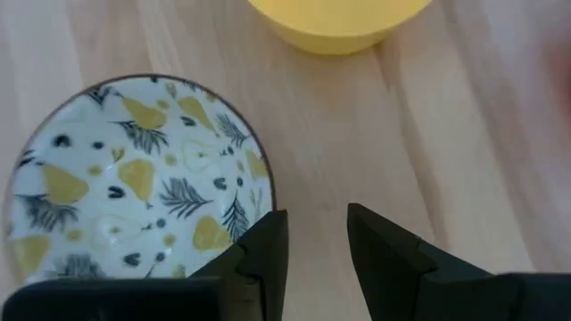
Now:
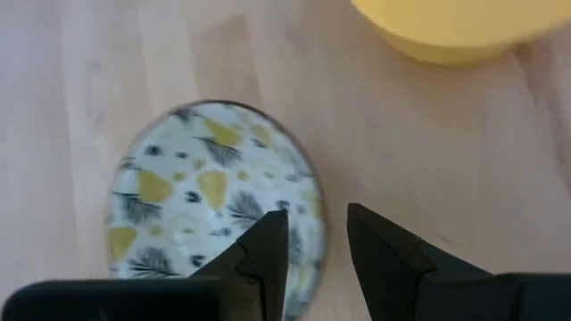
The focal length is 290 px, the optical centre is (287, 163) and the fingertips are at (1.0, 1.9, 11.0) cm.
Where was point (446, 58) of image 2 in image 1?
[324, 48]
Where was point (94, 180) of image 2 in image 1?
out of view
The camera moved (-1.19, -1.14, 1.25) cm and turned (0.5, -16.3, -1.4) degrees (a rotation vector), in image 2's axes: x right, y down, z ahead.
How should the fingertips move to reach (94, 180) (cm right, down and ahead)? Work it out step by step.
Same point in image 1: out of view, so can't triangulate
Depth by eye ≈ 23.9 cm
Right of the camera ≈ -16.2 cm
Down from the camera ≈ 1.4 cm
From the fingertips = (right, down, depth) - fingertips = (-16.2, 1.4, 23.9) - (1.0, 1.9, 11.0) = (-17.2, -0.5, 12.9) cm
Is that point where the fingertips would close? no
